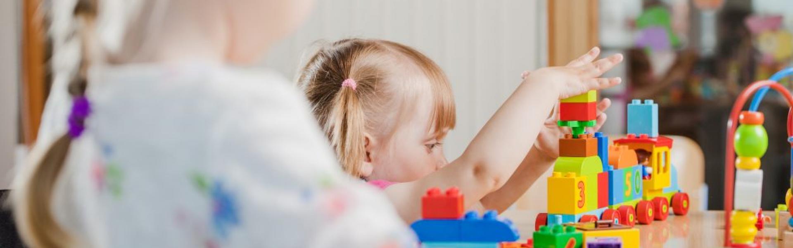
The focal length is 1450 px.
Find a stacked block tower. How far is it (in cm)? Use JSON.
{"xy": [578, 165], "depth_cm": 265.0}
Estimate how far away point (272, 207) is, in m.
1.78
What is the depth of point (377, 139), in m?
3.01
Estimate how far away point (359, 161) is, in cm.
297.5
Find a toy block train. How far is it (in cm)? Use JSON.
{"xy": [614, 174], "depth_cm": 276.3}
